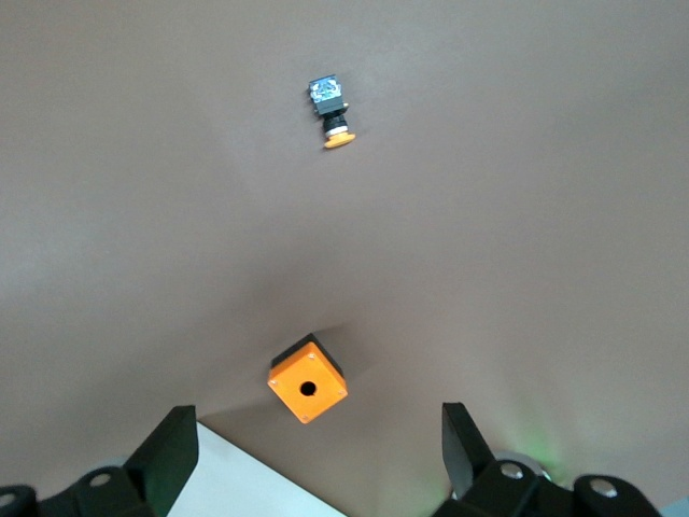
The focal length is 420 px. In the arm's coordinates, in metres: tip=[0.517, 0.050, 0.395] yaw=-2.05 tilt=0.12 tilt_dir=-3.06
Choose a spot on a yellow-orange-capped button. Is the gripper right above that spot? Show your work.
Yellow-orange-capped button: at (331, 108)
Spot straight below the gripper: (315, 239)
Gap right in the picture ≈ 0.022 m
Gap up in the picture ≈ 0.161 m
Picture right, in the arm's axes = (cos(yaw), sin(yaw)) = (cos(-2.05), sin(-2.05)) = (-0.461, -0.887)
Picture up, in the arm's axes = (-sin(yaw), cos(yaw)) = (0.887, -0.461)
Move = gap right × picture right + gap up × picture up = 0.022 × (-0.461, -0.887) + 0.161 × (0.887, -0.461) = (0.133, -0.094) m
Target = tip + move = (0.517, 0.050) + (0.133, -0.094) = (0.650, -0.044) m
Length of the move = √(0.133² + (-0.094)²) = 0.163 m
Lined up (within 0.02 m)? 0.163 ≥ 0.02, so no
